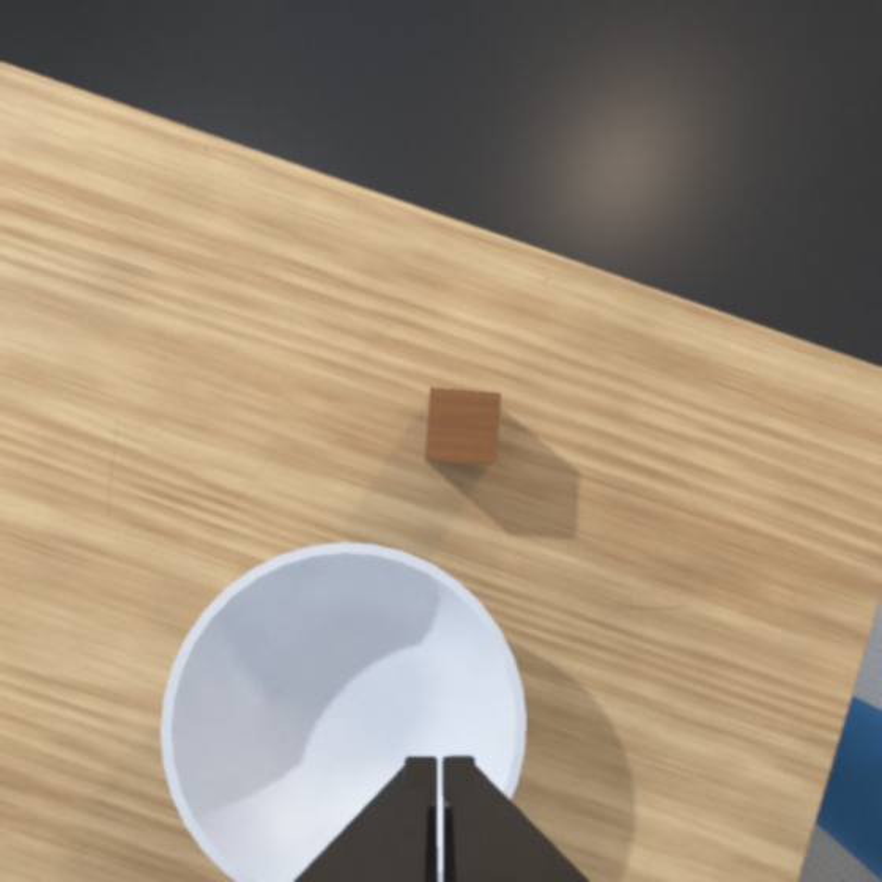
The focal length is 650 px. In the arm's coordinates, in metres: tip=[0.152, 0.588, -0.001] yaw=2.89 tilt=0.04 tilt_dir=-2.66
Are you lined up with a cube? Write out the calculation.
Cube: at (462, 426)
Where the gripper would land: (431, 664)
Gap right in the image ≈ 0.010 m
Gap up in the image ≈ 0.078 m
Image right, in the arm's axes = (cos(yaw), sin(yaw)) = (cos(2.89), sin(2.89)) = (-0.969, 0.249)
Image up, in the arm's axes = (-sin(yaw), cos(yaw)) = (-0.249, -0.969)
Move = gap right × image right + gap up × image up = 0.010 × (-0.969, 0.249) + 0.078 × (-0.249, -0.969) = (-0.029, -0.073) m
New position = tip + move = (0.152, 0.588) + (-0.029, -0.073) = (0.123, 0.515) m
Distance to move = √((-0.029)² + (-0.073)²) = 0.079 m
Lined up (within 0.02 m)? 0.079 ≥ 0.02, so no
